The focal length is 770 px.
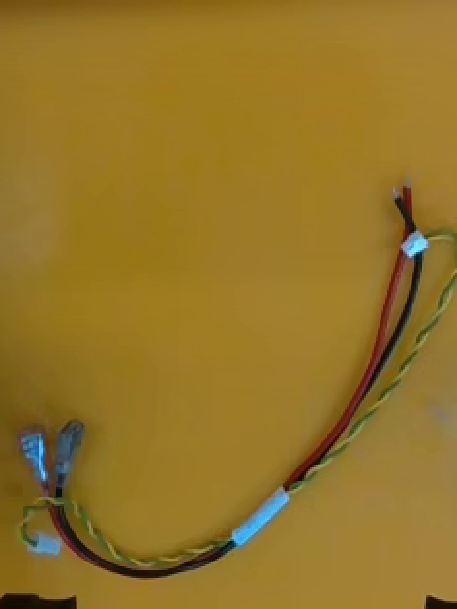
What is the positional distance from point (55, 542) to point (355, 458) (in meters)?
0.098

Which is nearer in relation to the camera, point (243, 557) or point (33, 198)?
point (33, 198)

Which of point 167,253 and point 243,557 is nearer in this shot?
point 167,253

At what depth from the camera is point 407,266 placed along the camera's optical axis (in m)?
0.197

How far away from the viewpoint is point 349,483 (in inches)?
9.17

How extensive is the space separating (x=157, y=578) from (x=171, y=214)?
0.418ft

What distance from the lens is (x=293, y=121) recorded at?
179mm

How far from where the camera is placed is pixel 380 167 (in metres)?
0.184

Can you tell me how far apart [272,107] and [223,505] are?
12.3cm

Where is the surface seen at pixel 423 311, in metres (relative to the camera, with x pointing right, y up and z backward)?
(0.052, -0.002, -0.203)

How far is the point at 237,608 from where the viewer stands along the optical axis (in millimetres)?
260

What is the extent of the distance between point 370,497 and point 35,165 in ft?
0.452

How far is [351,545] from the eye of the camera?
24.5cm

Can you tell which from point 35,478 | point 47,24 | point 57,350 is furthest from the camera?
point 35,478

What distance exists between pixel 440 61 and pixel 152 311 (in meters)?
0.096

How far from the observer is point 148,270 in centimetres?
20.0

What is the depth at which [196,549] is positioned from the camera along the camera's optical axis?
247 mm

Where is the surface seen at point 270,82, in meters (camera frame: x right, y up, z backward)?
(0.010, 0.052, -0.175)

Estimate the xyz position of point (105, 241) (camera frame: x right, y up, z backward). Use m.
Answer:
(-0.031, 0.016, -0.196)

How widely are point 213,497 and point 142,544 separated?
0.030 metres

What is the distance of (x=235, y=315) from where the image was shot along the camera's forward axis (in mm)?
205

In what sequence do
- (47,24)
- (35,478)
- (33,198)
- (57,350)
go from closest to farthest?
(47,24) → (33,198) → (57,350) → (35,478)

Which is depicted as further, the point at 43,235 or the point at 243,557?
the point at 243,557
